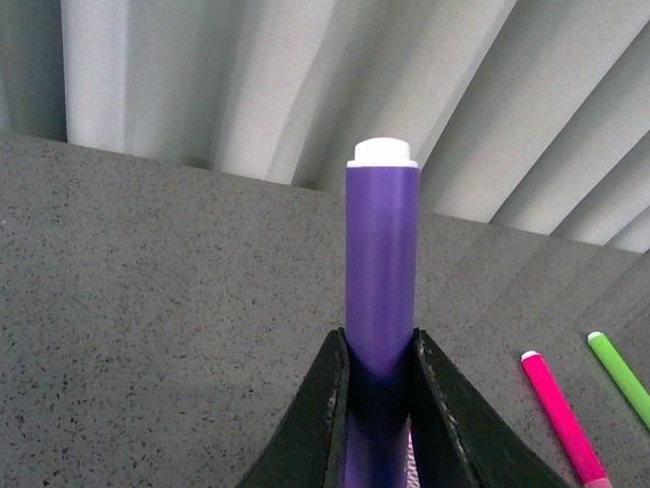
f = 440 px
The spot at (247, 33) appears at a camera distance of 34.4 cm.
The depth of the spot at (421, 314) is 35.5 cm.
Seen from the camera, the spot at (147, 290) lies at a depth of 27.7 cm.
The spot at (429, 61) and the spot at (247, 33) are 15.0 cm apart.
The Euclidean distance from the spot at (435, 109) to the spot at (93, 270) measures 30.4 cm.
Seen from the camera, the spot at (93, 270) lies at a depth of 27.5 cm.
